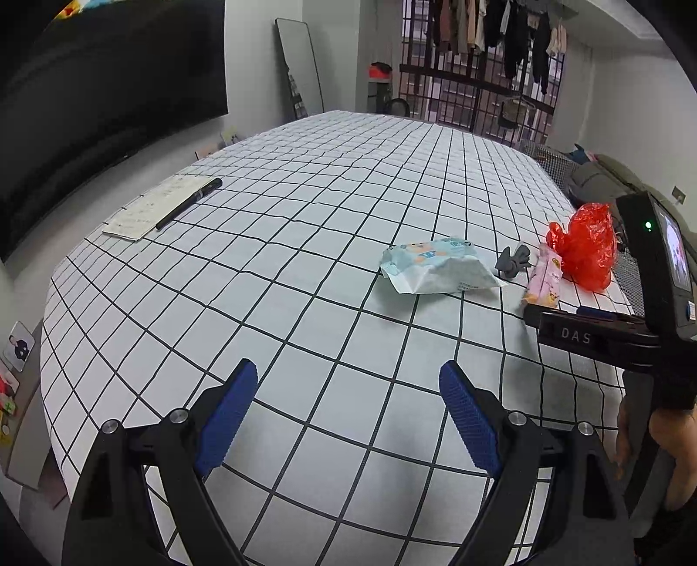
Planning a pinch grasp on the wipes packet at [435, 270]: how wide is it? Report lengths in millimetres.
45 millimetres

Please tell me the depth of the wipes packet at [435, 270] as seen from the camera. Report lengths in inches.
7.4 inches

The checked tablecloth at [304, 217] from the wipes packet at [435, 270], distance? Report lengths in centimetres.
17.1 centimetres

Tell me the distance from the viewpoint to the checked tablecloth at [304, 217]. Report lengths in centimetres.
29.6 centimetres

